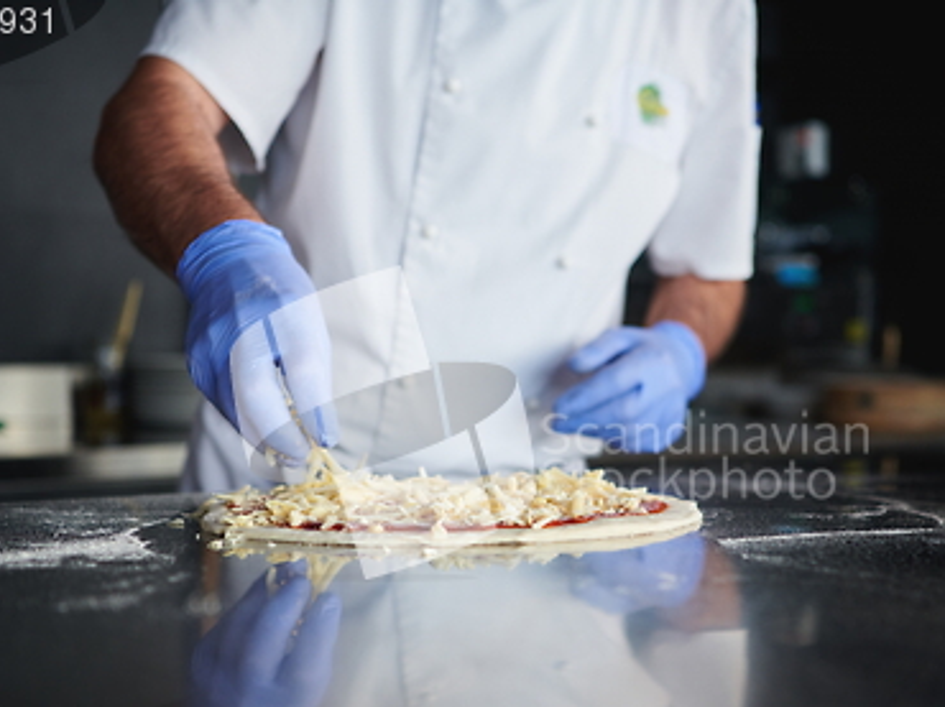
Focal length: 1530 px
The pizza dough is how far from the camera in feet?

3.2

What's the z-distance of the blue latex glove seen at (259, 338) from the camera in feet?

3.4

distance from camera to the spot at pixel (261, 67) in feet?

3.9

